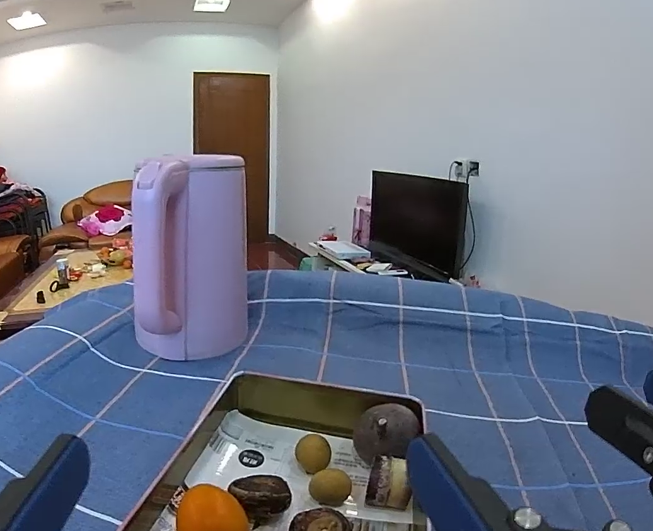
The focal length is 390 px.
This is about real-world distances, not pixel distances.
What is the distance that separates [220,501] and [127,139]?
170.03 inches

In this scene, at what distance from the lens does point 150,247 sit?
0.298 m

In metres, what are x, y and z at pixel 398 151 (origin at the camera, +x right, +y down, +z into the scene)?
(0.462, -0.713, 2.311)

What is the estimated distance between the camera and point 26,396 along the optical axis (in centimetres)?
24.5

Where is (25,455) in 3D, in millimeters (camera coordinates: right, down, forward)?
(-217, 134, 192)

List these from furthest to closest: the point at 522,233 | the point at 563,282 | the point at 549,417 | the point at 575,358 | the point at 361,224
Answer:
the point at 361,224 > the point at 522,233 > the point at 563,282 > the point at 575,358 > the point at 549,417

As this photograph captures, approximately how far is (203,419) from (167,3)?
4.273m

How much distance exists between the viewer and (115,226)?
295.7 cm

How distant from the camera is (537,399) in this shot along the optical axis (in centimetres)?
36.4

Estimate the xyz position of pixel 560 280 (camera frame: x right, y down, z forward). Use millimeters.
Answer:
(936, 19, 1326)

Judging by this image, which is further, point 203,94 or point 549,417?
point 203,94

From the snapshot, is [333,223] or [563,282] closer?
[563,282]

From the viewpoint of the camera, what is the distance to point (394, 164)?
2357 mm

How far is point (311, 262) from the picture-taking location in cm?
266.9

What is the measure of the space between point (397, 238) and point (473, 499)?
208.2 cm

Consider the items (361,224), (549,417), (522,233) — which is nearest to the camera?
(549,417)

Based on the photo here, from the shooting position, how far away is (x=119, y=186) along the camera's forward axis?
340.5cm

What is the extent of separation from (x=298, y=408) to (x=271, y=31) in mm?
4829

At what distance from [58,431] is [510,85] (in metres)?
1.877

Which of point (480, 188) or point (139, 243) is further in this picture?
point (480, 188)

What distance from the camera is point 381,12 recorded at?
7.305ft

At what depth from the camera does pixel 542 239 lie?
1.411 meters

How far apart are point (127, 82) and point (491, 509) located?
4550mm
